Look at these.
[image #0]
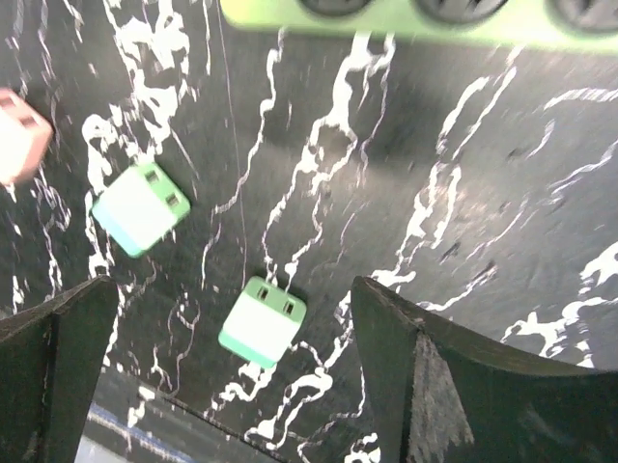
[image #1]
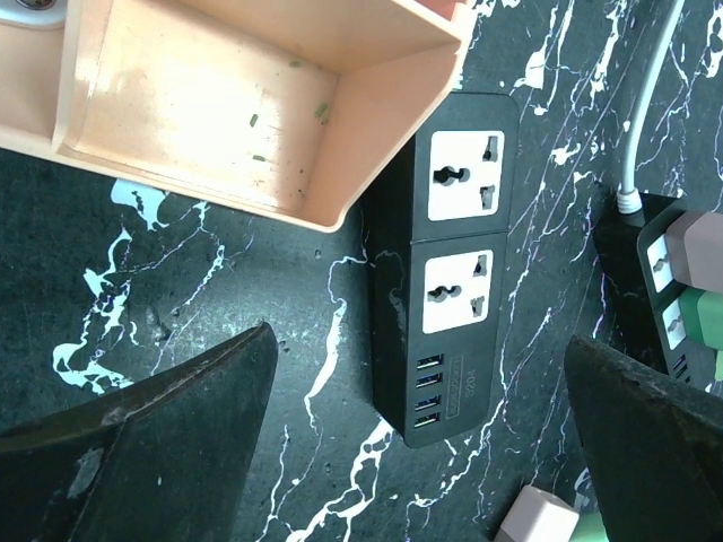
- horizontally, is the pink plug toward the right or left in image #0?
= left
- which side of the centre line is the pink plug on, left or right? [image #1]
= right
